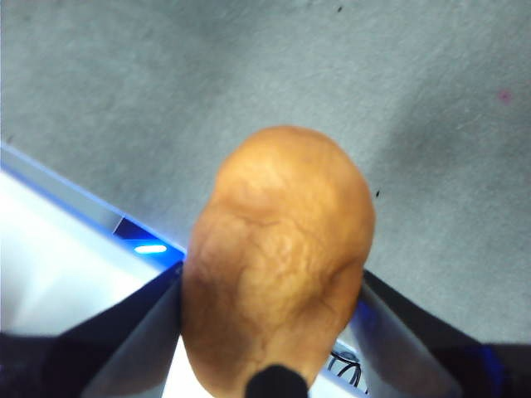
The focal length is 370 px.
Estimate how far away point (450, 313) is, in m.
0.324
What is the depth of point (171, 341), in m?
0.107
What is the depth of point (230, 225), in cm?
9.6
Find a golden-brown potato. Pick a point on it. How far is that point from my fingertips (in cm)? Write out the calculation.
Where the fingertips would meet: pixel (271, 269), depth ≈ 13.4 cm
Golden-brown potato: pixel (277, 249), depth ≈ 9.0 cm
Ahead = object depth − fingertip depth = 9.0 − 13.4 = -4.4 cm
Right of the fingertips ≈ 0.1 cm
Down from the fingertips ≈ -1.3 cm
Distance = √(ahead² + right² + down²) = √((-4.4)² + 0.1² + (-1.3)²) = 4.6 cm
